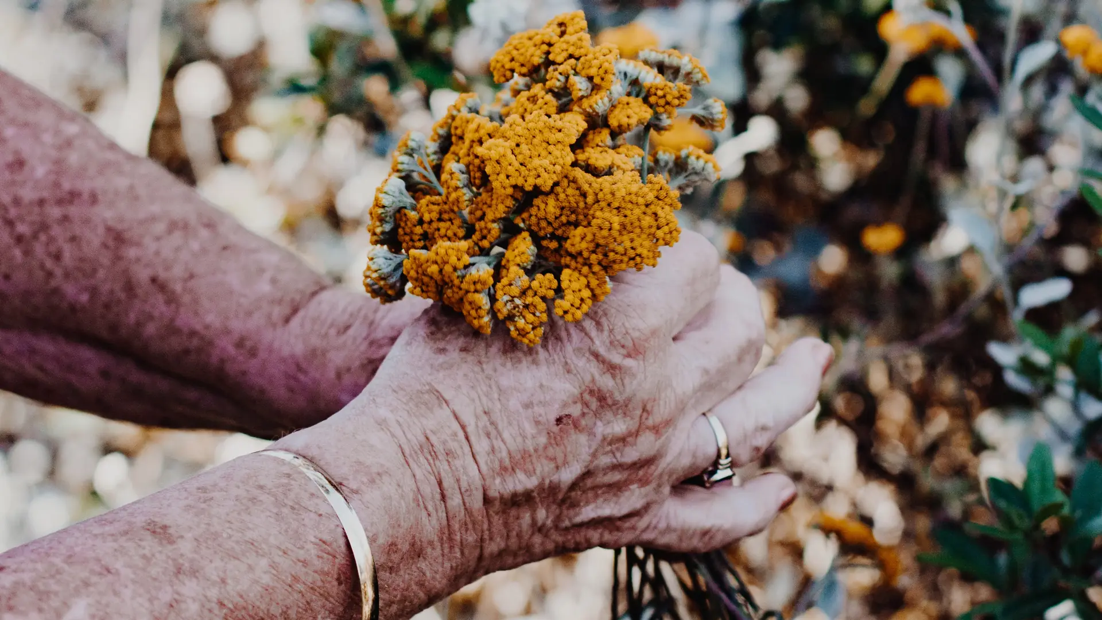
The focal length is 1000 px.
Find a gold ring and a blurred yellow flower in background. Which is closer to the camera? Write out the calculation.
Gold ring: pixel (720, 456), depth ≈ 31.9 cm
Blurred yellow flower in background: pixel (917, 34), depth ≈ 47.2 cm
Depths: 31.9 < 47.2
Closer: gold ring
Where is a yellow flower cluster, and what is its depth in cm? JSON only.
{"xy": [542, 181], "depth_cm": 25.8}
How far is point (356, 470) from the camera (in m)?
0.266
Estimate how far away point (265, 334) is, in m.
0.340
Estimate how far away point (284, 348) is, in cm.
33.8
